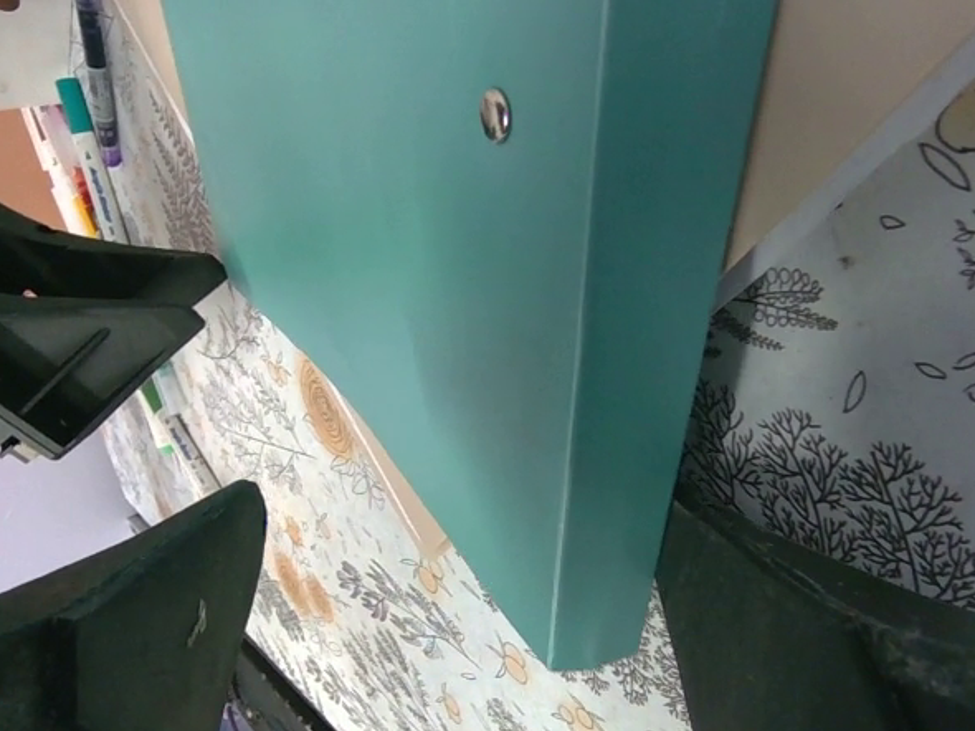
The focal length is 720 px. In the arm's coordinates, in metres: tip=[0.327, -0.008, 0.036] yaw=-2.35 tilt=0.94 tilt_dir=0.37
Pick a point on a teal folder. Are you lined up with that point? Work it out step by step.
Teal folder: at (485, 272)
Spot straight below the gripper: (487, 477)
Error right in the image ≈ 0.002 m
Error up in the image ≈ 0.047 m
Image right, in the arm's axes = (cos(yaw), sin(yaw)) = (cos(-2.35), sin(-2.35)) = (-0.703, -0.711)
Image up, in the arm's axes = (-sin(yaw), cos(yaw)) = (0.711, -0.703)
Move = error right × image right + error up × image up = 0.002 × (-0.703, -0.711) + 0.047 × (0.711, -0.703) = (0.032, -0.034) m
Target = tip + move = (0.327, -0.008) + (0.032, -0.034) = (0.359, -0.042) m
Length of the move = √(0.032² + (-0.034)²) = 0.047 m
Lined up (within 0.02 m)? 0.047 ≥ 0.02, so no
